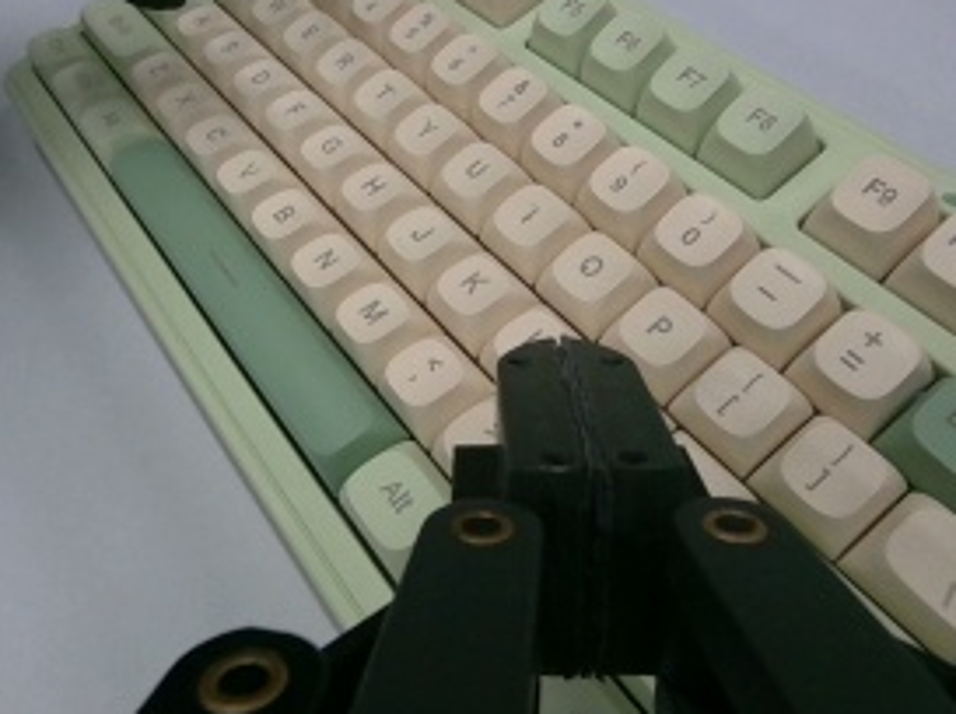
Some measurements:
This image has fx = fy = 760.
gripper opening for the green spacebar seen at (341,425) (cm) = 1.7
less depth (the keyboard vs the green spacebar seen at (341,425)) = green spacebar
